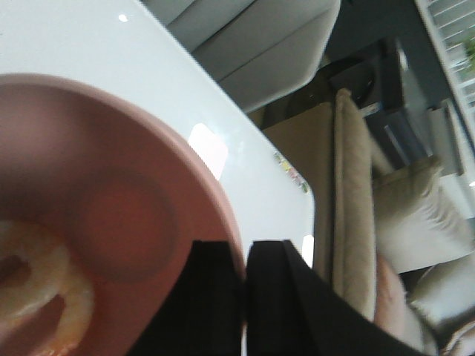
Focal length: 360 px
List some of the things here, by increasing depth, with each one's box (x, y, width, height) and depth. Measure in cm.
1. beige ring-shaped food: [0, 220, 69, 102]; 15.6 cm
2. beige ring-shaped food: [33, 263, 61, 93]; 15.8 cm
3. gray chair: [143, 0, 197, 112]; 107.2 cm

